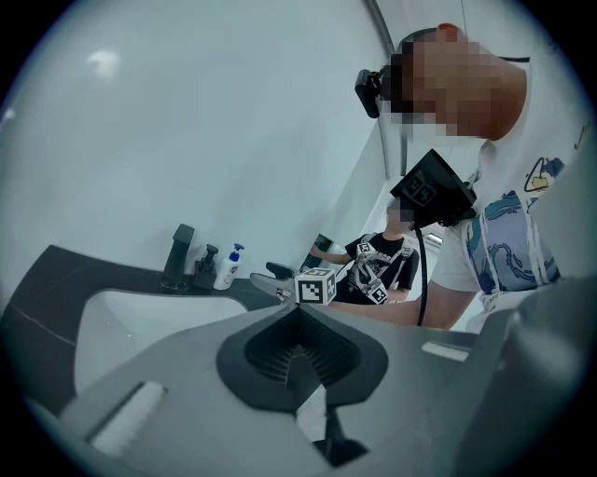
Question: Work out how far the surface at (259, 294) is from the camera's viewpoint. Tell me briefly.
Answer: 55.2cm, roughly.

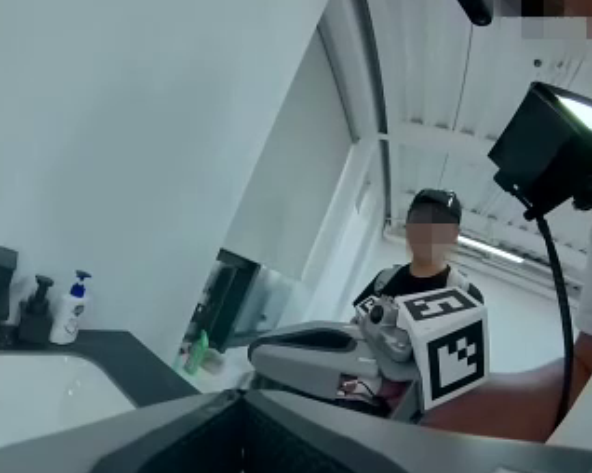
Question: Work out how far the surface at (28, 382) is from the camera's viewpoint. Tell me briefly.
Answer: 34.6cm, roughly.

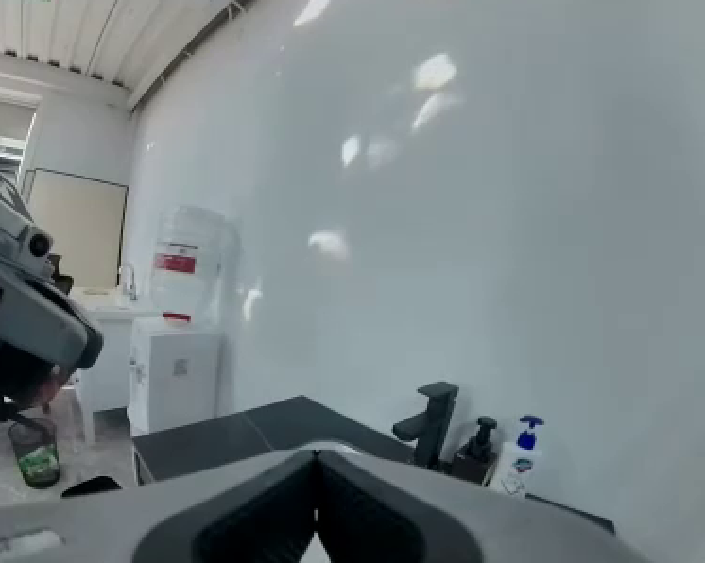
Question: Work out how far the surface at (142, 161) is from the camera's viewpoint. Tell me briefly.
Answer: 213.7cm, roughly.

